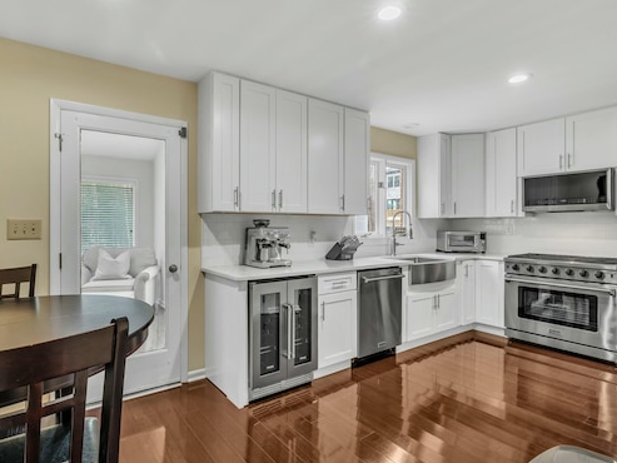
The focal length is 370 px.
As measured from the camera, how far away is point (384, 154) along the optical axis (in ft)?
15.3

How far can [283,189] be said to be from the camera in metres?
3.22

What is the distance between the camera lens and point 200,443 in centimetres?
212

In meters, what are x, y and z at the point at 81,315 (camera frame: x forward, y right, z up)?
(1.54, -0.99, -0.37)

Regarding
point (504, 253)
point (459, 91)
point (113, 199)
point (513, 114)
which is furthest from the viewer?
point (504, 253)

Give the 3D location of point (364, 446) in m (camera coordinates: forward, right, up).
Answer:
(2.15, 0.32, -1.25)

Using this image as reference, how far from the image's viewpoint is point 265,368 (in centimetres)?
274

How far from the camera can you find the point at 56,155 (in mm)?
2420

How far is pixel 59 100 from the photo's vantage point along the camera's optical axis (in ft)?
7.98

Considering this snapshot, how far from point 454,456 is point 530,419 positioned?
77 cm

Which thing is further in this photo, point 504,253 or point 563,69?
point 504,253

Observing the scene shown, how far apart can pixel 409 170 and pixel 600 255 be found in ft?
7.29

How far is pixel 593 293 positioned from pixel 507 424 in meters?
1.97

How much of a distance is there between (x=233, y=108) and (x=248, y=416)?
2281 mm

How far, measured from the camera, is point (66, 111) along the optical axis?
2467 millimetres

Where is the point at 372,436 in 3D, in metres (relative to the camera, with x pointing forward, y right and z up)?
(2.25, 0.38, -1.25)

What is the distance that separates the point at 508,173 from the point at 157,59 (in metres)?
4.00

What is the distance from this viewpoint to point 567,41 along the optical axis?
2571mm

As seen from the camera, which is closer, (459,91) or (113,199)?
(113,199)

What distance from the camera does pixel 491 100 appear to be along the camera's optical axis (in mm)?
3689

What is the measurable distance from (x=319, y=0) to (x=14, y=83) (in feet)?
6.54

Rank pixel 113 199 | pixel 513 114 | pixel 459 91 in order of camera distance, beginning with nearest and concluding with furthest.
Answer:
pixel 113 199 < pixel 459 91 < pixel 513 114

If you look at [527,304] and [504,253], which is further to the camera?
[504,253]
